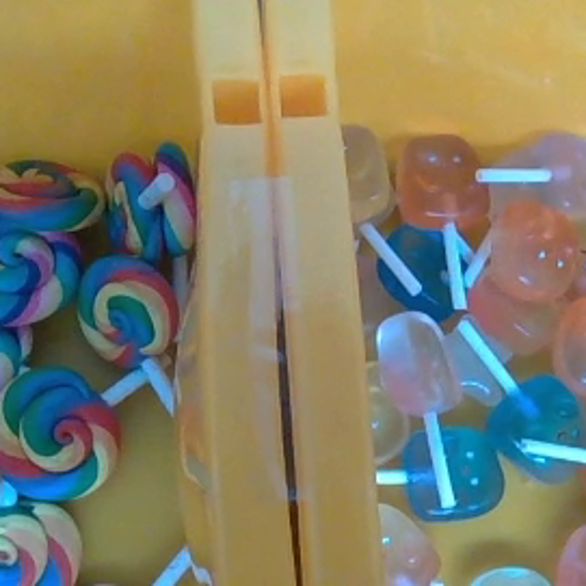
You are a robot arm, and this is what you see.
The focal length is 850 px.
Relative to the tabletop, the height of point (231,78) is 7.1 centimeters.
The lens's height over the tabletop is 18.8 centimeters.
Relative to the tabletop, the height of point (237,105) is 7.1 centimeters.
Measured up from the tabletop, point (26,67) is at 3.9 centimeters.
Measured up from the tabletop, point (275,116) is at 7.1 centimeters.
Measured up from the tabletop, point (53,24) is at 5.1 centimeters.
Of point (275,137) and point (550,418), point (550,418) is lower.
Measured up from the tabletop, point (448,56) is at 4.1 centimeters.
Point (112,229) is 0.0 centimeters above the tabletop.
